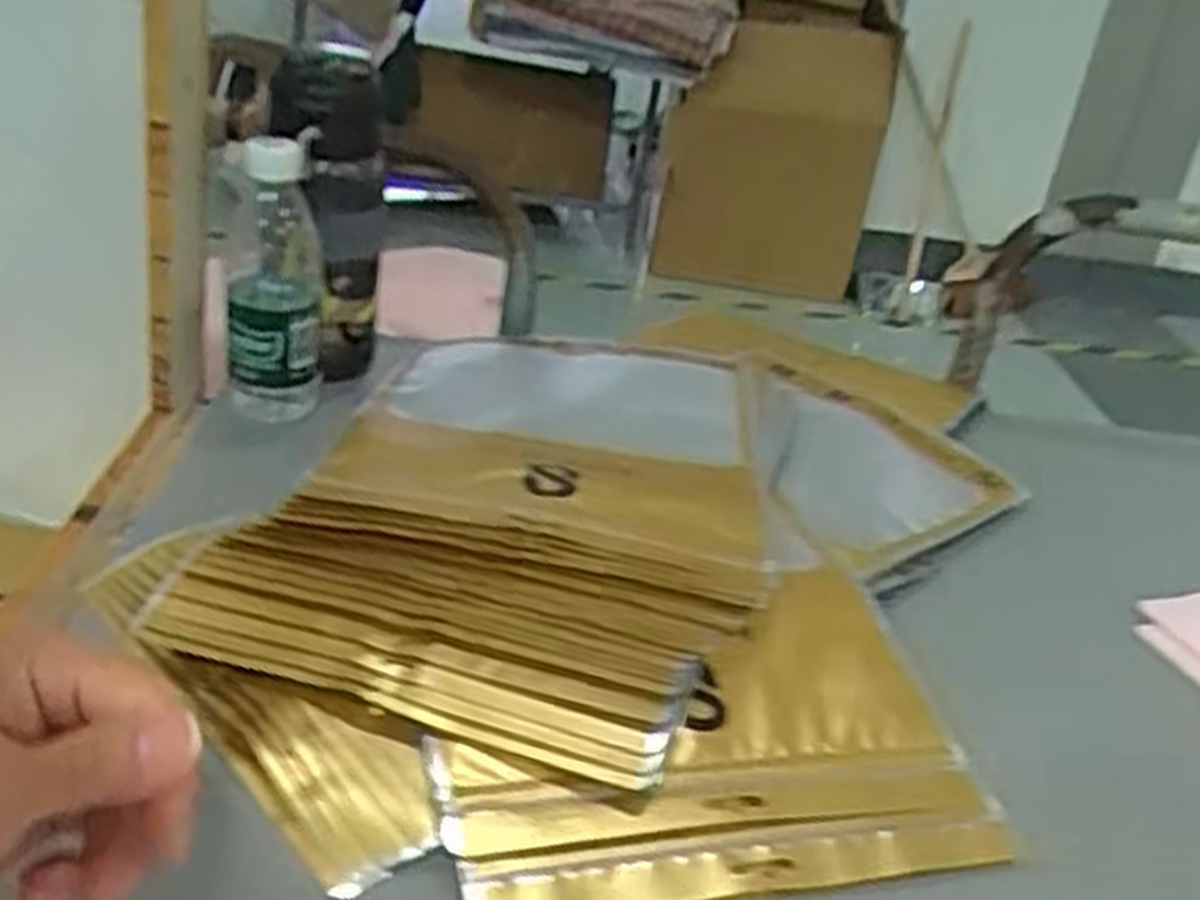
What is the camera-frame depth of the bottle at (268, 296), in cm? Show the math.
Opposite edges: (274, 137), (274, 421)
Actual span parallel to the image plane ≈ 17.9 cm
Span in the image = 421 − 137 = 284 px
Focal length ≈ 1230 px
Depth = focal length × actual span / span in the image = 1230 × 17.9 / 284 = 77.5 cm
